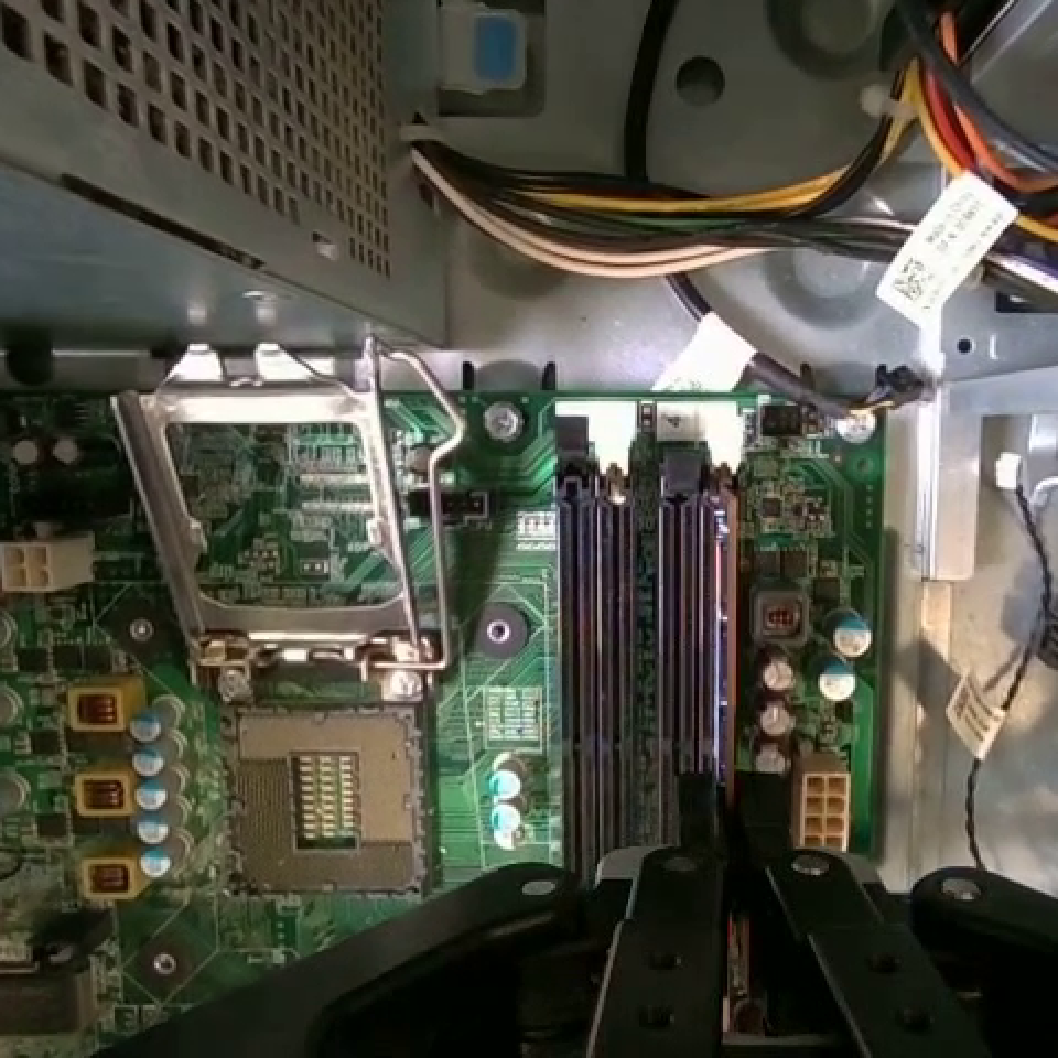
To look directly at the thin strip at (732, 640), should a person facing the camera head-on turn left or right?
left

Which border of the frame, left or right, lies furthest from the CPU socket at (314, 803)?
right

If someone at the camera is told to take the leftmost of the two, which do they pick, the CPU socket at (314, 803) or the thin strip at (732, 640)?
the CPU socket

